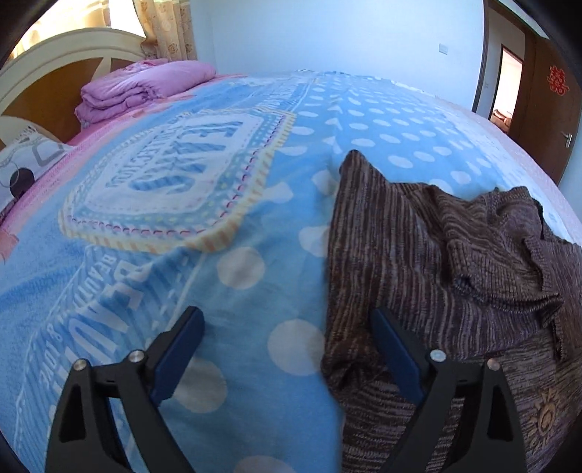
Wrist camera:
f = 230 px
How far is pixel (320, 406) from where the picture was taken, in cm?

7.8

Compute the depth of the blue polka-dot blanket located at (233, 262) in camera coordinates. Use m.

0.129

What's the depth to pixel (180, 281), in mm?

116

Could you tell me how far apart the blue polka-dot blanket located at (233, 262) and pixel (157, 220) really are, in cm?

8.2

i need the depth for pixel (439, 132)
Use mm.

325

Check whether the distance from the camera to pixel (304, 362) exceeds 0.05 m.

yes

